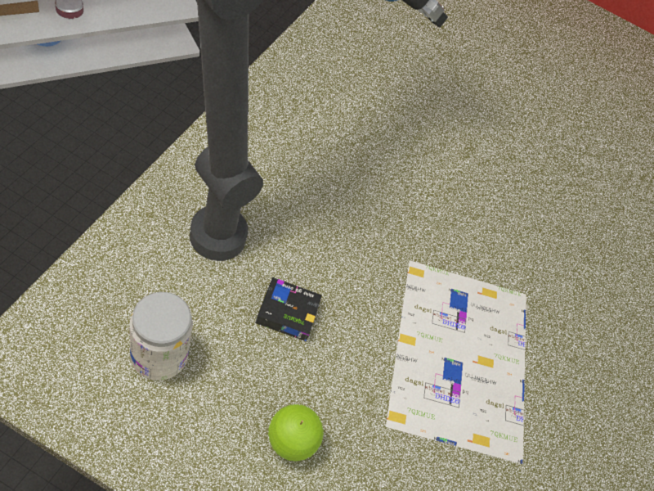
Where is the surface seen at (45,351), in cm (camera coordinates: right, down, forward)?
(-38.3, 14.4, 95.6)

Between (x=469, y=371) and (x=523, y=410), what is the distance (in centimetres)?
9.9

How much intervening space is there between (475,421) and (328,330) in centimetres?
25.8

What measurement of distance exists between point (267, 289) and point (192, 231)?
0.146 meters

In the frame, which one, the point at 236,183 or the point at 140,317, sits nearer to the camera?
the point at 140,317

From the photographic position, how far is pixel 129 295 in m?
1.030

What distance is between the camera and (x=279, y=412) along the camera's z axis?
93.1 cm

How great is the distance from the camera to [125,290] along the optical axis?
3.389ft

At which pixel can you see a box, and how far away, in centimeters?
[288,309], 104.8 centimeters

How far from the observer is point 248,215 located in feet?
3.795

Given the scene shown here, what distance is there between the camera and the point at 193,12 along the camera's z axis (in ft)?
7.842

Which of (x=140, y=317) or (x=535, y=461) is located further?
(x=535, y=461)

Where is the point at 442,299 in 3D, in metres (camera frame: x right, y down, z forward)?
(0.190, 0.088, 1.153)

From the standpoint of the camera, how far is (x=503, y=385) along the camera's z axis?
42.88 inches

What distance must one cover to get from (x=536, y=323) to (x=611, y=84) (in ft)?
2.308

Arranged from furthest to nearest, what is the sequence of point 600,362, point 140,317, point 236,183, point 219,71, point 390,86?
point 390,86 > point 600,362 > point 236,183 > point 140,317 > point 219,71

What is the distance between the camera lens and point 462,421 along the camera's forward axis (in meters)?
1.040

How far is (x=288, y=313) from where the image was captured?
104.5 cm
